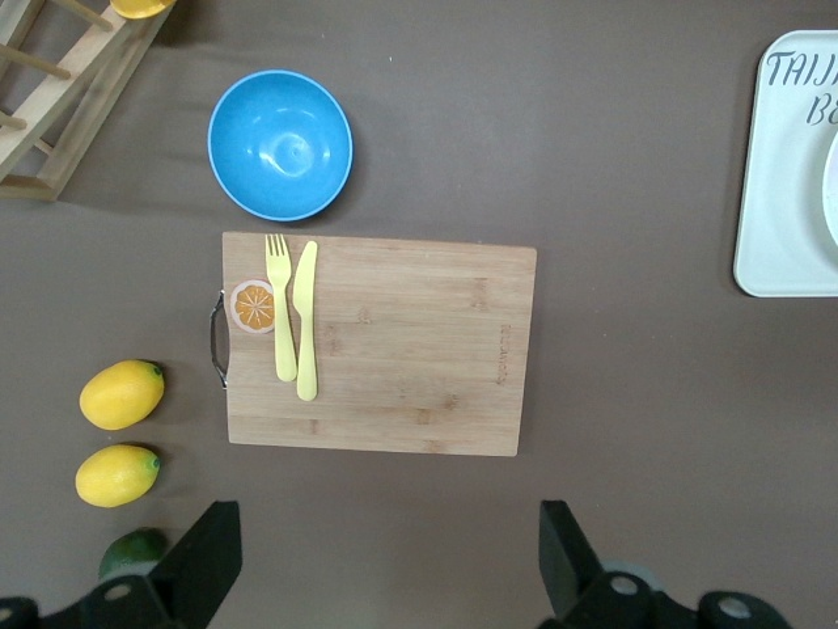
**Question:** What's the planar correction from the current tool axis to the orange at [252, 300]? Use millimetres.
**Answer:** Left by 172 millimetres, up by 50 millimetres

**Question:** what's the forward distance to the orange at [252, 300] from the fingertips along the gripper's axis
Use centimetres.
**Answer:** About 37.9 centimetres

